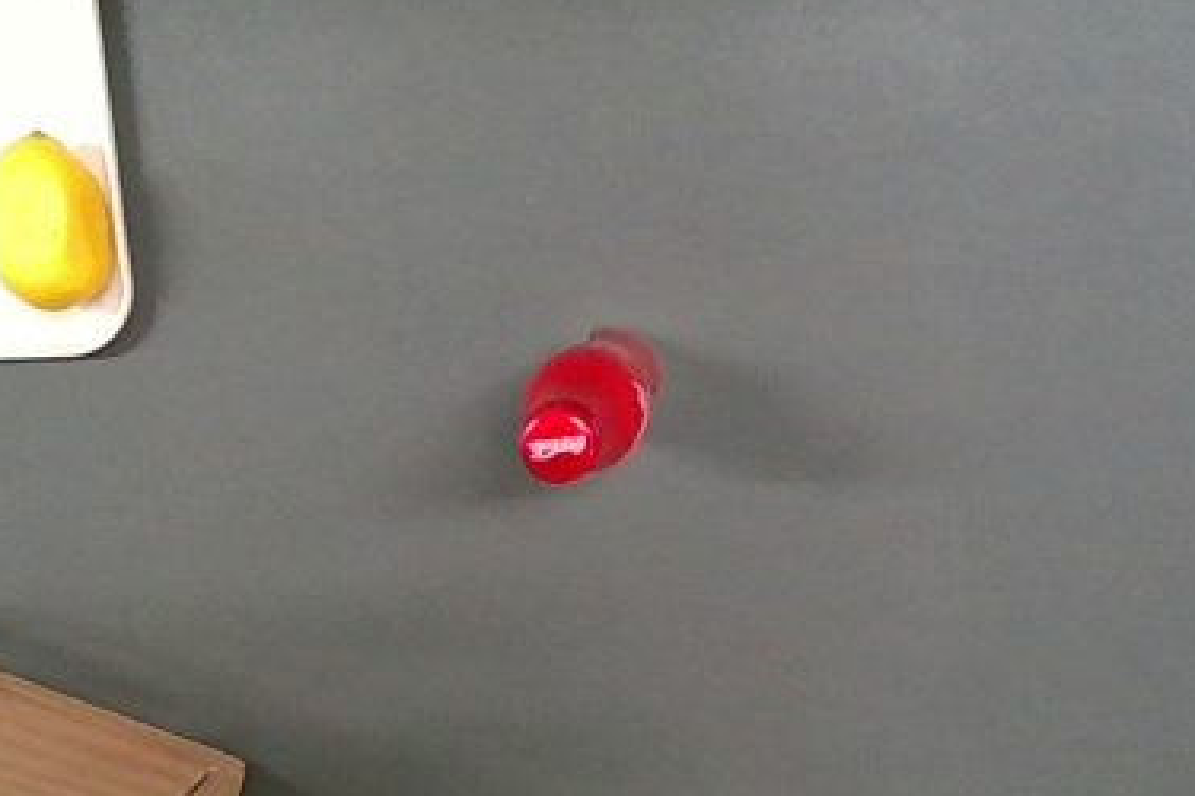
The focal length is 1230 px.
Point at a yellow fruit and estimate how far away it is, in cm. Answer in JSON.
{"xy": [49, 221], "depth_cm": 56.7}
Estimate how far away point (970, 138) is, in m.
0.59
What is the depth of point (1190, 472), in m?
0.62
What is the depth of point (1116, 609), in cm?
63.9
